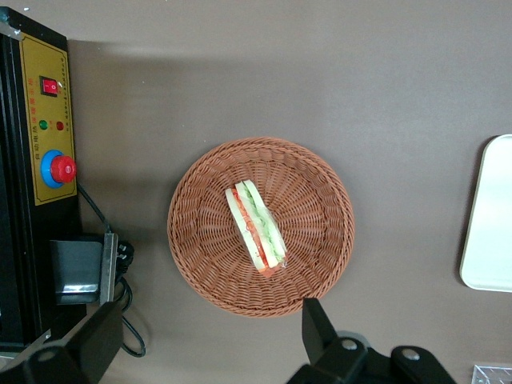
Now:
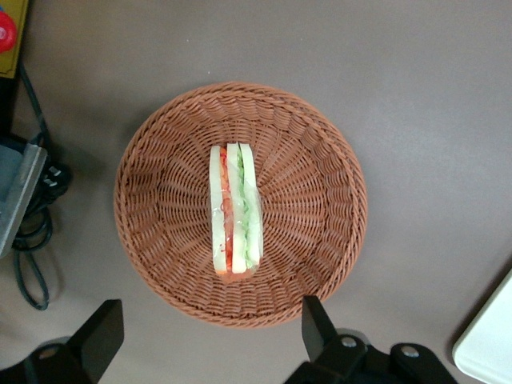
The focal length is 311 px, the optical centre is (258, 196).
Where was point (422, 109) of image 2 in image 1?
[359, 110]
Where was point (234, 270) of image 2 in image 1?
[270, 266]
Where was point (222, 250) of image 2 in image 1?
[258, 256]
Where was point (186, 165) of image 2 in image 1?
[211, 209]
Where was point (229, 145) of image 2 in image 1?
[236, 185]
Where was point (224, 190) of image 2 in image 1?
[244, 216]
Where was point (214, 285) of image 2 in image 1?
[261, 289]
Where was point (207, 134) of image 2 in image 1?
[218, 182]
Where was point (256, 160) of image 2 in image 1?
[258, 188]
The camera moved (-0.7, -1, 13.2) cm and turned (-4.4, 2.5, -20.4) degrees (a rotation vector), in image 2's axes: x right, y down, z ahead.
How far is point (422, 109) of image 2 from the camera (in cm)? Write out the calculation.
Match in image 1: (359, 110)
Lens distortion: small
Corrected for the turn = (359, 110) rotated by (4.4, -2.5, 20.4) degrees = (374, 125)
Shift in x = 374 - 422 = -48 px
Pixels from centre = 374 - 258 = 116 px
Depth = (focal length * move right - pixels from centre * move ahead) / shift = (311 * (-0.7) - 116 * 13.2) / (-48) = (-217.7 - 1531.2) / (-48) = -1748.9 / (-48) = 36.4 cm
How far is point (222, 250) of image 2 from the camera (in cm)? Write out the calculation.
Match in image 1: (258, 256)
Lens distortion: small
Corrected for the turn = (258, 256) rotated by (4.4, -2.5, 20.4) degrees = (228, 226)
Shift in y = 226 - 250 = -24 px
Pixels from centre = 226 - 196 = 30 px
Depth = (focal length * move down - pixels from centre * move ahead) / shift = (311 * (-1) - 30 * 13.2) / (-24) = (-311 - 396) / (-24) = -707 / (-24) = 29.5 cm
